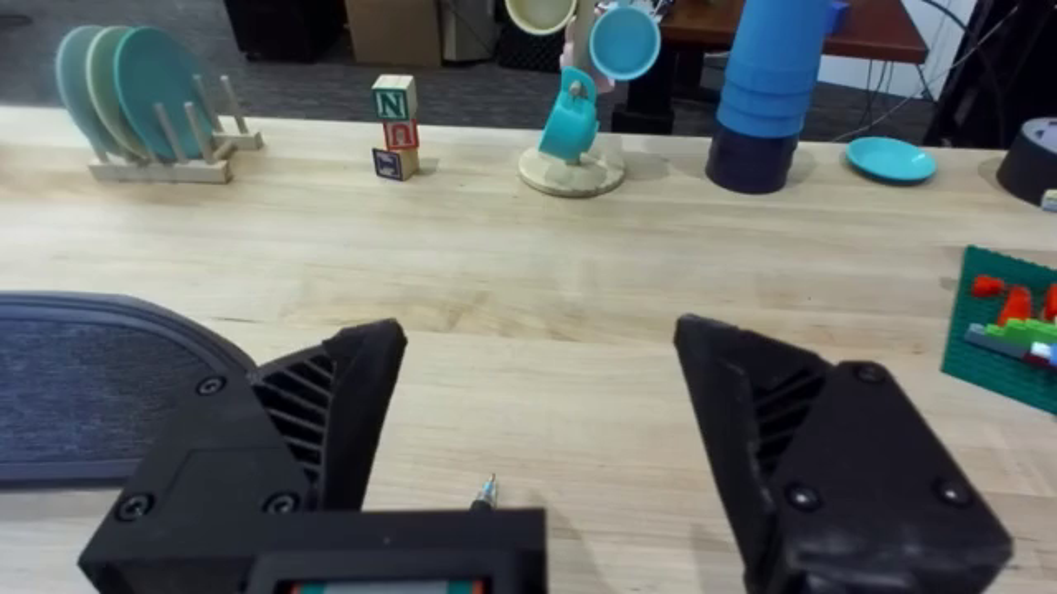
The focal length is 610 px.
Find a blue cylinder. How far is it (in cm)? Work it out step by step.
Position in the image: (777, 51)
Opposite edges: (725, 84), (810, 101)
Apparent size = √((810 − 725)² + (101 − 84)²) = 87 px
Physical size ≈ 7.0 cm
Distance = focal length × physical size / apparent size = 610 × 7.0 / 87 = 49.1 cm
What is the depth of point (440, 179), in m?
0.561
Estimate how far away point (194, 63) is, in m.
0.566
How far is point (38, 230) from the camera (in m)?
0.492
